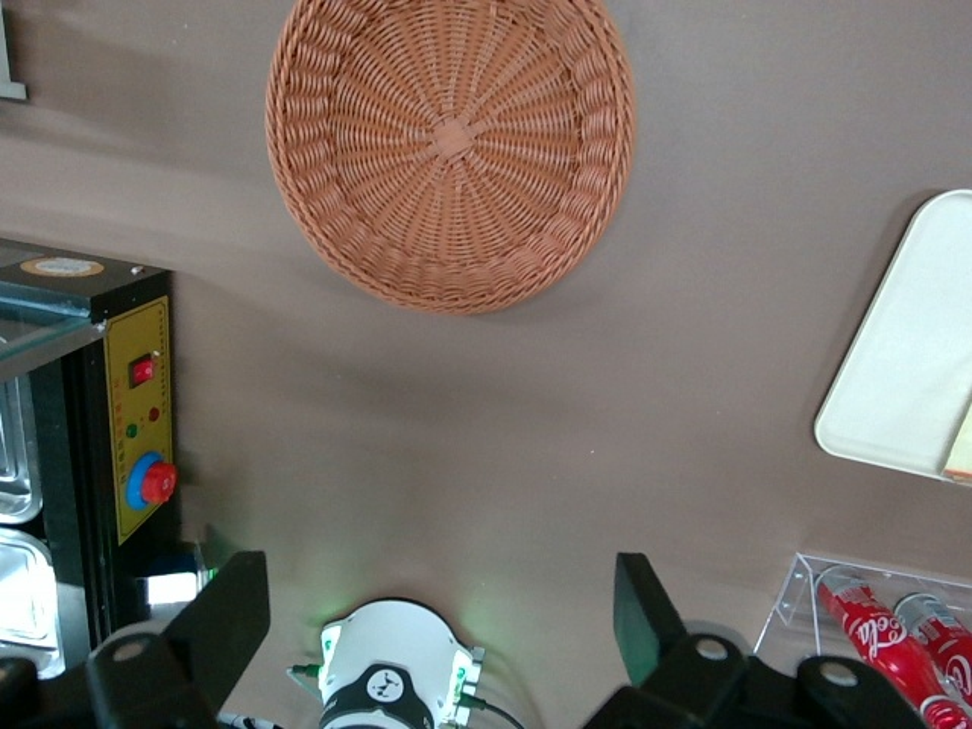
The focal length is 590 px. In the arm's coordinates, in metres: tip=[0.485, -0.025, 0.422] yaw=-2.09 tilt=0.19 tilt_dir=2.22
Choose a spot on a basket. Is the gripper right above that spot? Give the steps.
Basket: pixel (450, 135)
Going straight down, the gripper lands at: (505, 289)
Gap right in the image ≈ -0.049 m
Gap up in the image ≈ 0.128 m
Image right, in the arm's axes = (cos(yaw), sin(yaw)) = (cos(-2.09), sin(-2.09)) = (-0.496, -0.868)
Image up, in the arm's axes = (-sin(yaw), cos(yaw)) = (0.868, -0.496)
Move = gap right × image right + gap up × image up = -0.049 × (-0.496, -0.868) + 0.128 × (0.868, -0.496) = (0.135, -0.021) m
Target = tip + move = (0.485, -0.025) + (0.135, -0.021) = (0.620, -0.046) m
Distance to move = √(0.135² + (-0.021)²) = 0.137 m
Lined up (within 0.02 m)? 0.137 ≥ 0.02, so no
